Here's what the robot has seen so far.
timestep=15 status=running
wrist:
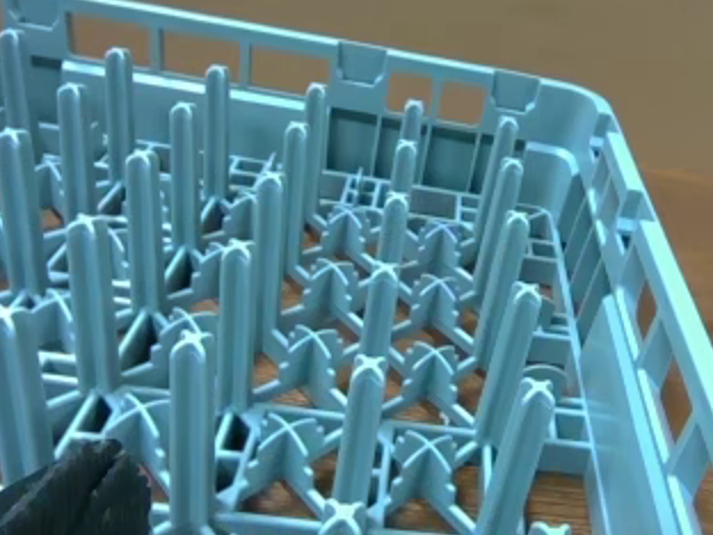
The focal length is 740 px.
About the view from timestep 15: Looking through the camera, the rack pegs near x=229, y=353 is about 30.4cm away.
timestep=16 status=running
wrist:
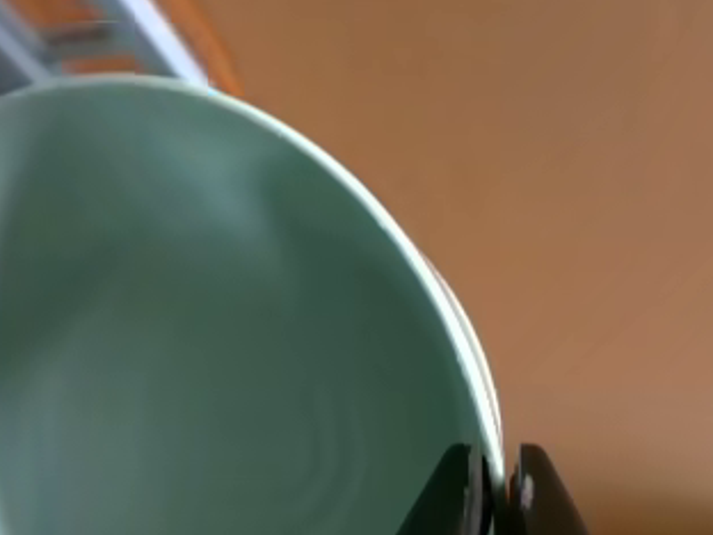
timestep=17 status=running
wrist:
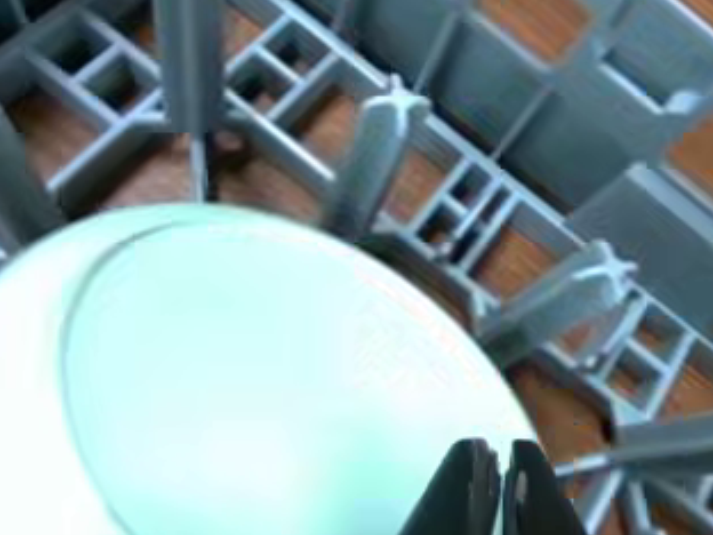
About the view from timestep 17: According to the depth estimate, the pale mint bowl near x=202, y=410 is 10.1cm from the camera.
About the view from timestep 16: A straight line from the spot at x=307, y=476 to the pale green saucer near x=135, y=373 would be 3.4cm long.
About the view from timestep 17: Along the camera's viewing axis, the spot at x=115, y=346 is 10.1cm out.
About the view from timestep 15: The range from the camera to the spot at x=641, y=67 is 55.1cm.
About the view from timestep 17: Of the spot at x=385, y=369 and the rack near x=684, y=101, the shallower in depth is the spot at x=385, y=369.
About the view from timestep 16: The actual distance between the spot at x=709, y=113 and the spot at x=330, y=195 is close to 35.2cm.
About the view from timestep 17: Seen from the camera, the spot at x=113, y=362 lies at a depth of 10.0cm.
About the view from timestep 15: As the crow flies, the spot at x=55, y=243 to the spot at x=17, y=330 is 15.9cm.
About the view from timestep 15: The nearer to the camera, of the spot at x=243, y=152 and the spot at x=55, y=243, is the spot at x=55, y=243.
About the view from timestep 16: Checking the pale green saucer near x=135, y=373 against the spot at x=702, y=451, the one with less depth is the pale green saucer near x=135, y=373.
